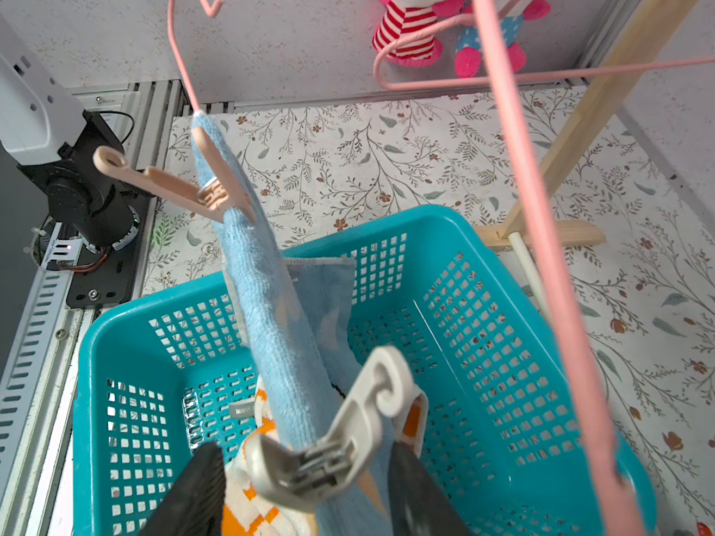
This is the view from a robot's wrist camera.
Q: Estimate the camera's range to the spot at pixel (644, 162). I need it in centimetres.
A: 58.3
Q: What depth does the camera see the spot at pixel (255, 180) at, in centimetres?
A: 50.7
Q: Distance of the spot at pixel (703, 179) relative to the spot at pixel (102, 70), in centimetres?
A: 93.3
